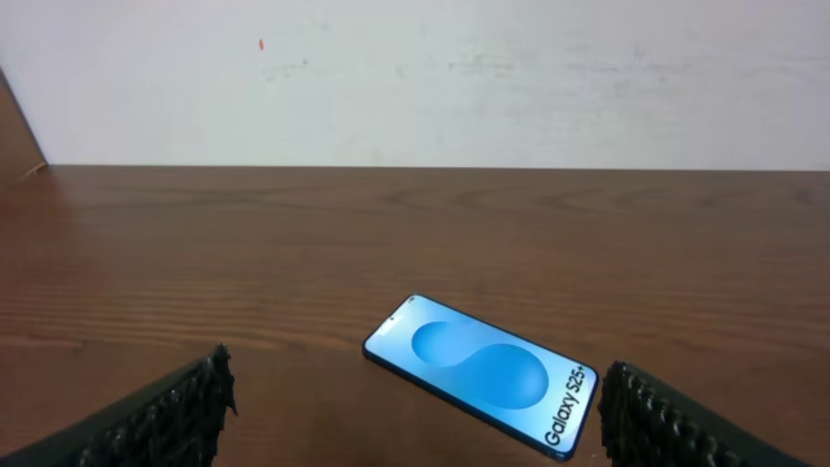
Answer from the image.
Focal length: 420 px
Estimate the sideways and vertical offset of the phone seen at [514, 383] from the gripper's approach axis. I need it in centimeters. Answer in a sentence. Move the gripper 6.5 centimeters to the right and 14.4 centimeters down.
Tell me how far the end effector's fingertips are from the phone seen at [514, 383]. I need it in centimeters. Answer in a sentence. The phone seen at [514, 383] is located 21.1 centimeters from the end effector's fingertips.
